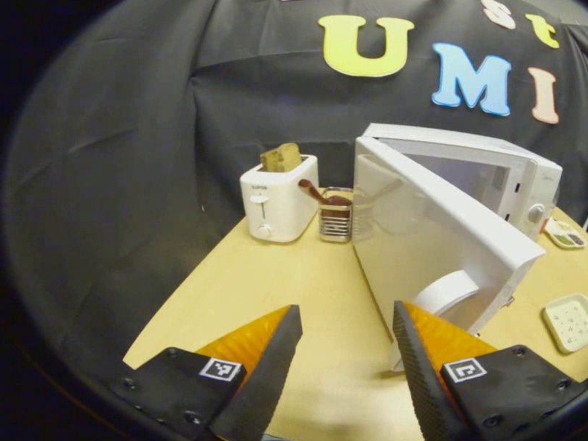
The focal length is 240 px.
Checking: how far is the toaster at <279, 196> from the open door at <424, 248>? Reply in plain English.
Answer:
Best guess: 34.9 centimeters.
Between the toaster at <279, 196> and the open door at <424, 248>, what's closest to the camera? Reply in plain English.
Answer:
It's the open door.
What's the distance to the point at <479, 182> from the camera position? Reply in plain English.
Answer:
It's roughly 42.3 centimeters from the lens.
